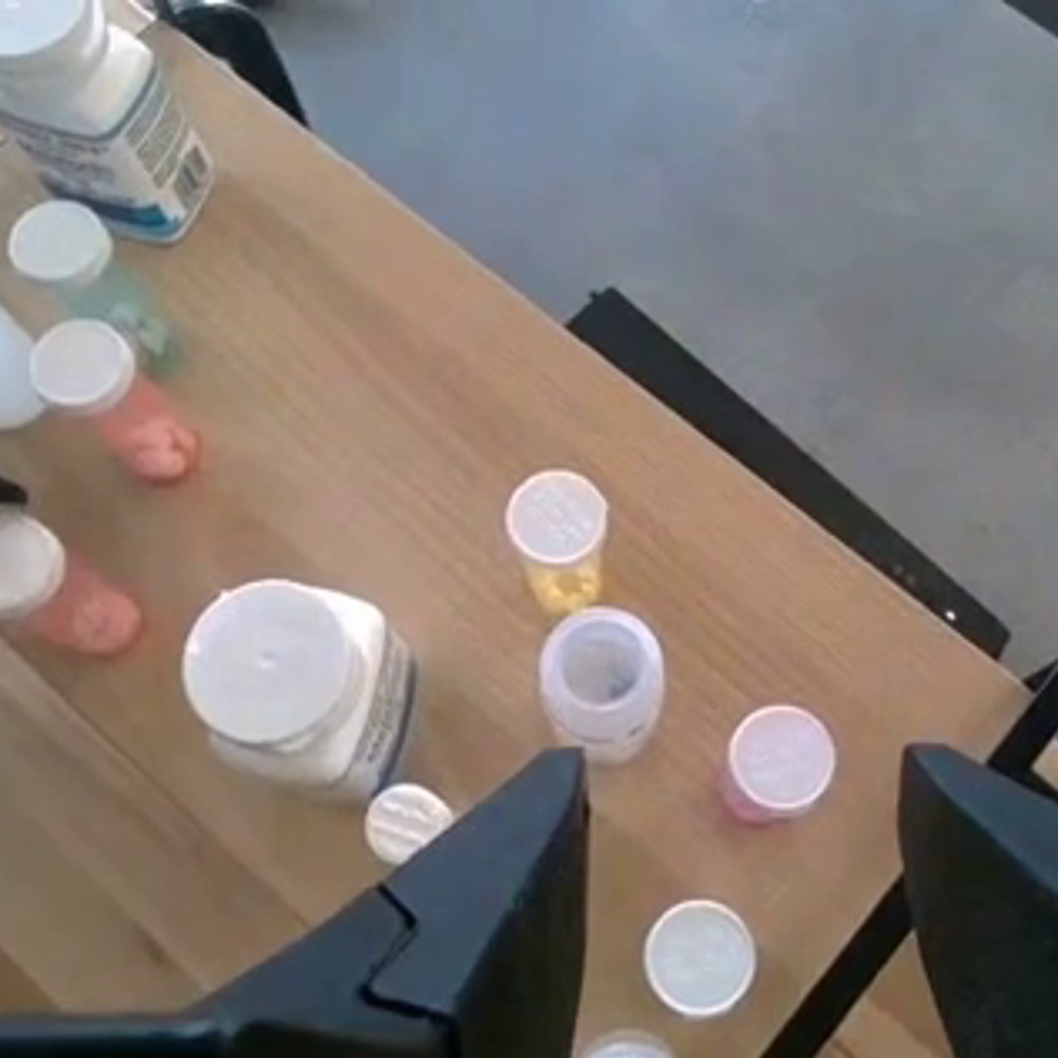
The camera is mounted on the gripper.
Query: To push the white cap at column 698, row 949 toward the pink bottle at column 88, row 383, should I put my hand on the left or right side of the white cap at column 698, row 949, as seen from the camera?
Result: right
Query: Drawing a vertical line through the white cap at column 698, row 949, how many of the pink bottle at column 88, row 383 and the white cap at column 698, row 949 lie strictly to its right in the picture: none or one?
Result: none
